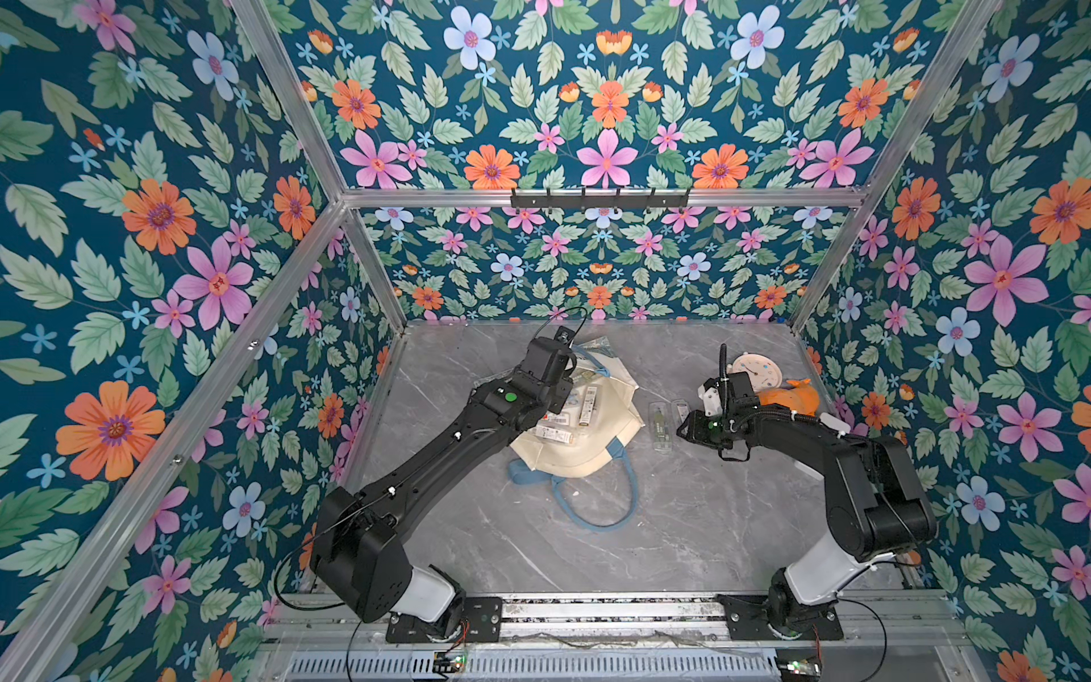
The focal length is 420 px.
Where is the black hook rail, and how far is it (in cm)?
(549, 202), 94.0 cm
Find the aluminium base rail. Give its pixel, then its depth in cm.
(525, 623), 77.2 cm
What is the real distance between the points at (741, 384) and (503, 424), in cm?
47.0
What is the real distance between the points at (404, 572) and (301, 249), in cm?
68.1
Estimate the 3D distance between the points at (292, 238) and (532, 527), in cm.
75.6
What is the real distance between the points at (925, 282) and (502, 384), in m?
0.839
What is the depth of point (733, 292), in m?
1.185
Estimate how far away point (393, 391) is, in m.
1.102
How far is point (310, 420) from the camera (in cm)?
89.4
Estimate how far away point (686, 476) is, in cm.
93.9
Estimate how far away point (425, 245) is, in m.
1.065
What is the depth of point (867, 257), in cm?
97.3
